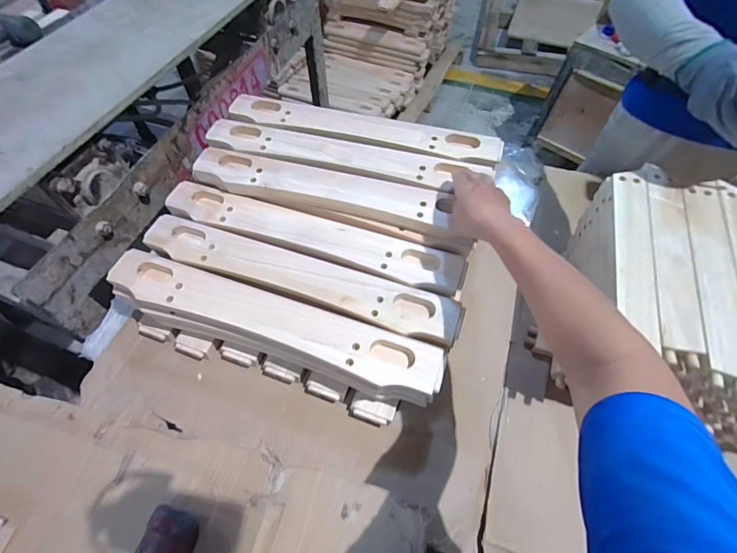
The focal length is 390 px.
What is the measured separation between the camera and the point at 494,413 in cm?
55.3

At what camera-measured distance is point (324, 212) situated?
0.592 meters

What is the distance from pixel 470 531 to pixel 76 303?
0.661 m

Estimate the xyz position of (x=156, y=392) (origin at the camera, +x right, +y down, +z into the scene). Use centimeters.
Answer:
(-31.5, 17.2, 57.4)

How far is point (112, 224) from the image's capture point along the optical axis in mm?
631

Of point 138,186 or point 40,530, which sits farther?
point 138,186

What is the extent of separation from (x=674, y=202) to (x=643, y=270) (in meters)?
0.126

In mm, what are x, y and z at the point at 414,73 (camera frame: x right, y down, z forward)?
(210, -927, 1763)

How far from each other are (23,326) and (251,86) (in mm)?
866

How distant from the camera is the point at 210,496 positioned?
40.9 centimetres

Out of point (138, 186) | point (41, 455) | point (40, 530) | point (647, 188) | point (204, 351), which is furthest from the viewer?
point (138, 186)

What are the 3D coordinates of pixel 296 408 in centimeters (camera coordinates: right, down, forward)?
(-10.5, 19.3, 56.4)

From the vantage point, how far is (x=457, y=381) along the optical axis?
0.578 m

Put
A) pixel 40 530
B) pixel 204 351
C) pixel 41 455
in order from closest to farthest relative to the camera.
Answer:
pixel 40 530 < pixel 41 455 < pixel 204 351

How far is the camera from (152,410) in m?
0.557

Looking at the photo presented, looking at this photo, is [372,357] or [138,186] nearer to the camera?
[372,357]

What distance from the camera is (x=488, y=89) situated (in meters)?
2.067

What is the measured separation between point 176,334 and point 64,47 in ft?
1.809

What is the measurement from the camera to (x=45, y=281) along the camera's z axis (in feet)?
1.815

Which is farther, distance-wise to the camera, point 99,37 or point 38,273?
point 99,37

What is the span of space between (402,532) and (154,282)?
1.475ft

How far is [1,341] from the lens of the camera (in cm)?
117.2

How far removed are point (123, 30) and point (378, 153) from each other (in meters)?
0.536
